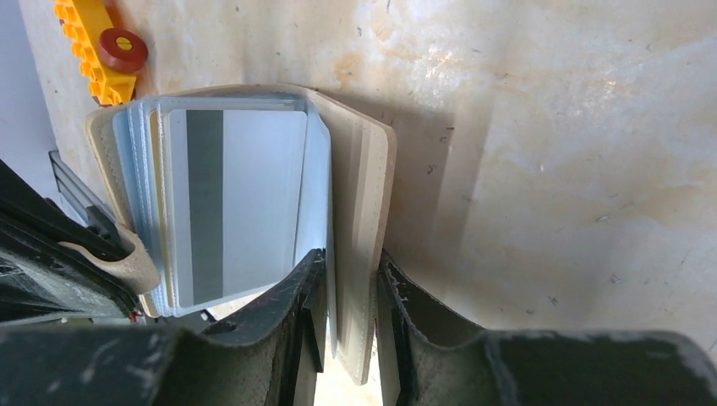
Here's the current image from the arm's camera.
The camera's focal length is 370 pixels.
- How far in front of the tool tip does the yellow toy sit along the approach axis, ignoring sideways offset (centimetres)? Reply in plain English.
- Measured along the approach axis, the fingertips are short of the yellow toy by 14.8 cm.
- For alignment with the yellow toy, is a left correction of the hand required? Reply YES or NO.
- YES
